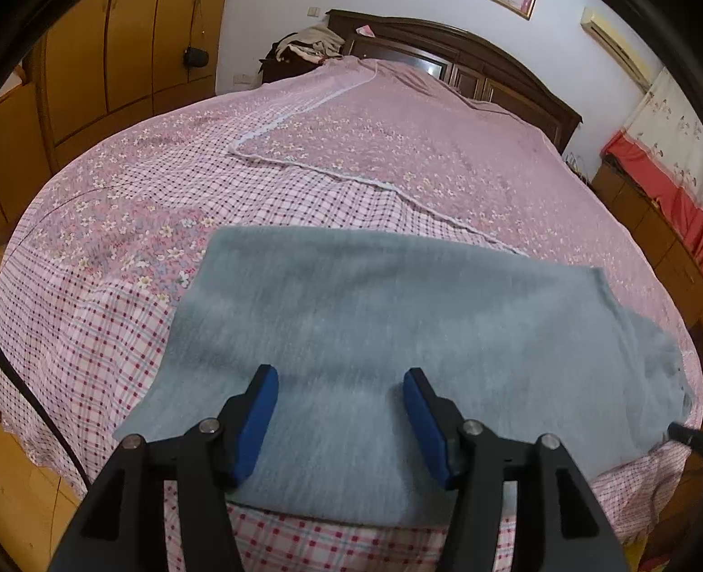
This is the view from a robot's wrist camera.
Question: From the camera's point of view, is the surface at (203, 216) more than 0.087 m away?
Answer: Yes

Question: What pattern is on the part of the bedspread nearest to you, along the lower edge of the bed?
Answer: Red and white checks

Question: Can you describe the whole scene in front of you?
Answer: You are facing a bedroom with a large bed that has a dark wooden headboard and a pink floral and checked cover. A plain grey-green cloth lies across the near end of the bed, just beyond your two gripper fingers. Wooden cabinets stand to the left, and a red and cream curtain hangs at the right.

Question: At what distance from the camera does the cotton bedspread located at (102, 309) appear?
Answer: 0.106 m

Question: camera to the bed located at (351, 142) distance pls
Answer: 0.321 m

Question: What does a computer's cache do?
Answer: It keeps frequently used data close at hand so it can be reached faster.

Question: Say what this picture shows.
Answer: A gripper with blue pads is in front of a grey-green cloth laid out on a bed with a pink patterned cover.

